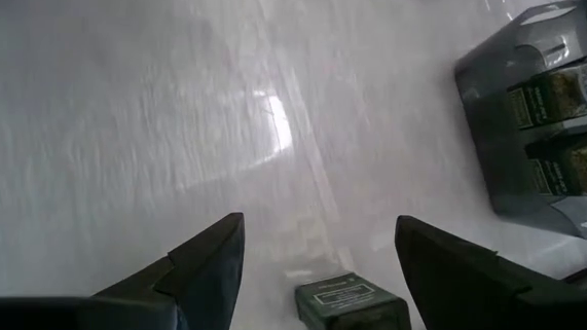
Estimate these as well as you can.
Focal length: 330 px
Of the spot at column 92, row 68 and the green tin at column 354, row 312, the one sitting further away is the spot at column 92, row 68.
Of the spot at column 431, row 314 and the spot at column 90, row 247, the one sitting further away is the spot at column 90, row 247.
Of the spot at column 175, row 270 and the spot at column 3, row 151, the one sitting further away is the spot at column 3, row 151.
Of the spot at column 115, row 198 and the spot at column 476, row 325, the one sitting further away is the spot at column 115, row 198.
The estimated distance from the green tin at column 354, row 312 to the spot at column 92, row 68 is 10.5 inches.
